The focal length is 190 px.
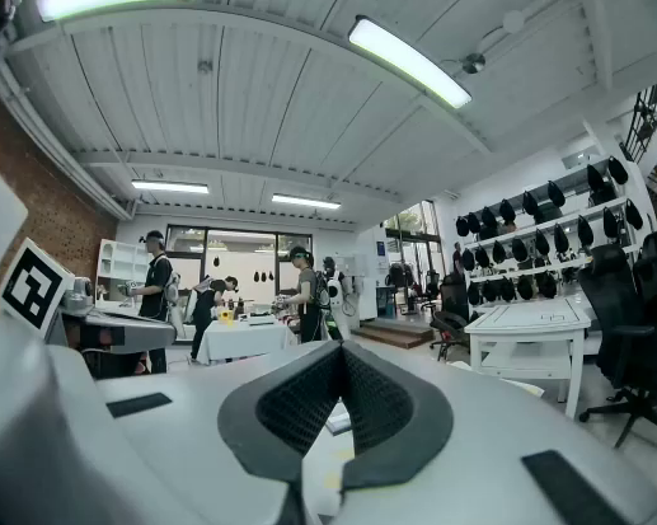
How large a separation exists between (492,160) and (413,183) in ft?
4.754

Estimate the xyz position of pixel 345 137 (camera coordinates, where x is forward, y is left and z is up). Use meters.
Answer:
(2.143, -0.194, 1.573)

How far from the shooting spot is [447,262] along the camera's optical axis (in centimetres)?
540.1

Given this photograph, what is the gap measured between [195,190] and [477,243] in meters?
3.893

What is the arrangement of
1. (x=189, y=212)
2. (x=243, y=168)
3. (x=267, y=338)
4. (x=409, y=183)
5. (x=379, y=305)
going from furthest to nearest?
(x=379, y=305) → (x=189, y=212) → (x=409, y=183) → (x=243, y=168) → (x=267, y=338)

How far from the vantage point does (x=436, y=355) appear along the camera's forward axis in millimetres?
2353

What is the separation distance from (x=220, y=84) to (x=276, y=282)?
13.015 ft

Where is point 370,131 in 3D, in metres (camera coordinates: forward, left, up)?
(2.023, -0.501, 1.606)

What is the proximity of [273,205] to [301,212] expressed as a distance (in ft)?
2.418

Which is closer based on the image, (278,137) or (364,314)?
(278,137)

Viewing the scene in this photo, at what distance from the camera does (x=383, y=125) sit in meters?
1.913

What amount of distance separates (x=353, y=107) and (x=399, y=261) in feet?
15.094

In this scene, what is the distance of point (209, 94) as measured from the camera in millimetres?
1335

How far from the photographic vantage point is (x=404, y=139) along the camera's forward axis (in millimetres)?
2132

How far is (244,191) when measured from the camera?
3.349 metres

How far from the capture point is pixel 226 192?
3.306 metres

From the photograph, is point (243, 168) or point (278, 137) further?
point (243, 168)

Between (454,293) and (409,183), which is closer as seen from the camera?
(454,293)

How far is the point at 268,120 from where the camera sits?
1.793m

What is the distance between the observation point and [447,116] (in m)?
1.468

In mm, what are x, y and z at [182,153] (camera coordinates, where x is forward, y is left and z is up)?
(2085, 2052, 1461)

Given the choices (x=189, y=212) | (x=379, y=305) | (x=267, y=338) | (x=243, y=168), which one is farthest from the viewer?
(x=379, y=305)

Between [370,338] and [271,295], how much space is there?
2.446 meters
